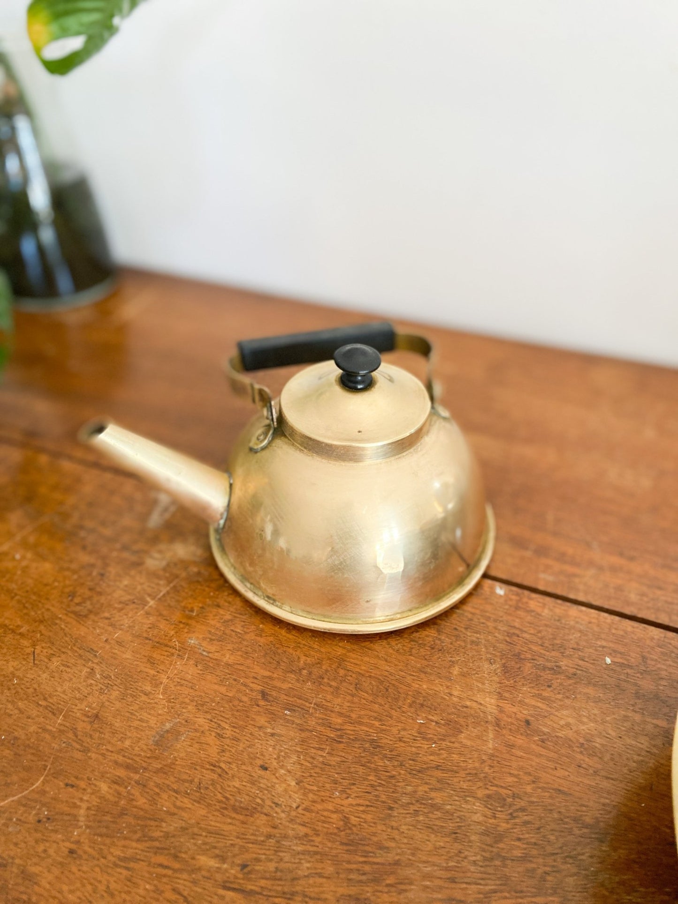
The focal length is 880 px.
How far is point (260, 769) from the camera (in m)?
0.45
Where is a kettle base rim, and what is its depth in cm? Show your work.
Location: (359, 625)
Endpoints: (245, 597), (476, 584)
Apparent size = √((476 - 245)² + (597 - 584)²) = 231 px
Physical size ≈ 13.4 cm
Depth = focal length × physical size / apparent size = 880 × 13.4 / 231 = 51.0 cm
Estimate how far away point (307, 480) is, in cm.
47.8
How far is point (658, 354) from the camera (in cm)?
73.2
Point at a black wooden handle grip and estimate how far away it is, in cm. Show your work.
Location: (312, 345)
Endpoints: (241, 356), (393, 333)
Apparent size = √((393 - 241)² + (356 - 333)²) = 154 px
Physical size ≈ 9.7 cm
Depth = focal length × physical size / apparent size = 880 × 9.7 / 154 = 55.4 cm
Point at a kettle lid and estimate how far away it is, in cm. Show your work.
Location: (354, 406)
Endpoints: (280, 406), (430, 408)
Apparent size = √((430 - 280)² + (408 - 406)²) = 150 px
Physical size ≈ 8.2 cm
Depth = focal length × physical size / apparent size = 880 × 8.2 / 150 = 48.1 cm
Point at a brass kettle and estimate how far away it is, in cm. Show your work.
Location: (333, 485)
Endpoints: (87, 424), (489, 558)
Apparent size = √((489 - 87)² + (558 - 424)²) = 424 px
Physical size ≈ 23.7 cm
Depth = focal length × physical size / apparent size = 880 × 23.7 / 424 = 49.2 cm
